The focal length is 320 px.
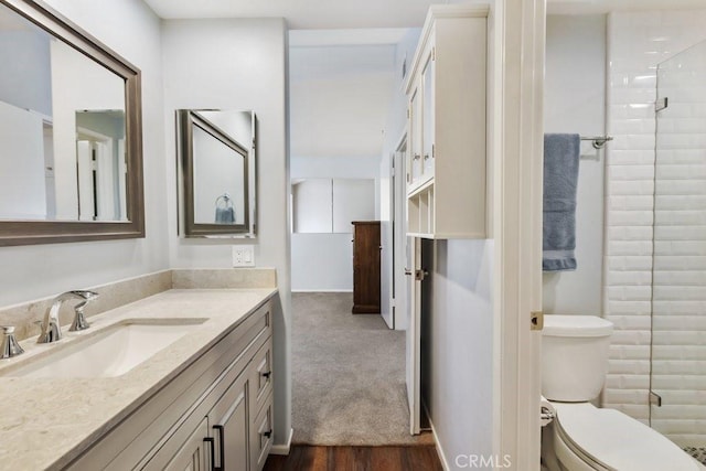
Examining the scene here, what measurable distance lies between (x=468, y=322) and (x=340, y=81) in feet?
9.99

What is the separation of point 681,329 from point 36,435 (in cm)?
258

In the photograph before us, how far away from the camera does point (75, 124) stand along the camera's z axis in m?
1.19

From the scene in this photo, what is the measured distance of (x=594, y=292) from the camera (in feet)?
5.70

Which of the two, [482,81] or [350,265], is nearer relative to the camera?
[482,81]

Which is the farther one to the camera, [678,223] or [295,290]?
[295,290]

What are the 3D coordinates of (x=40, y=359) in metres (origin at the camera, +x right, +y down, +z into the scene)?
(-0.84, 0.33, 0.87)

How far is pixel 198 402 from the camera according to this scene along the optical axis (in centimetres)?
93

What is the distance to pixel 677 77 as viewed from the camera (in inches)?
65.5

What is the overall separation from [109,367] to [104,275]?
0.44 m

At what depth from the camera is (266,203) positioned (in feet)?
5.95

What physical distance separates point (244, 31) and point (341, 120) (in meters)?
2.73

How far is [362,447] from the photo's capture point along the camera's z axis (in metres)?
1.83

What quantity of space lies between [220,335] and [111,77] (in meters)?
1.24

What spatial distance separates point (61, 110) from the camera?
1.12 metres

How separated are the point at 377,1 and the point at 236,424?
203 centimetres

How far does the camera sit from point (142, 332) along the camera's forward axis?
1.21 metres

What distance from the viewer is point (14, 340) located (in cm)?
86

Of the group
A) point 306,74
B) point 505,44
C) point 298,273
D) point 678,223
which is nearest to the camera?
point 505,44

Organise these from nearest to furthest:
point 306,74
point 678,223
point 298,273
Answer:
point 678,223 → point 306,74 → point 298,273

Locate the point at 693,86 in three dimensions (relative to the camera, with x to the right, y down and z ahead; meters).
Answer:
(1.74, -0.76, 1.65)

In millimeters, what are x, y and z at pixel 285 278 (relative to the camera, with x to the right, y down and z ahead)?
(-384, 243, 1823)

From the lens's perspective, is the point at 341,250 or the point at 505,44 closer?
the point at 505,44
